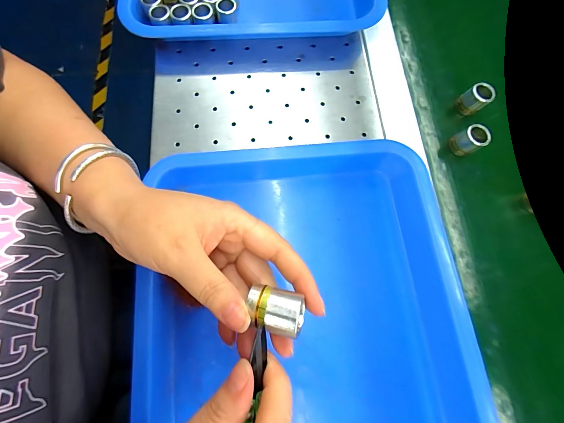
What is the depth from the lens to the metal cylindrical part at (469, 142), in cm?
30.8
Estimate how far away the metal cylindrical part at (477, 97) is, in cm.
32.9
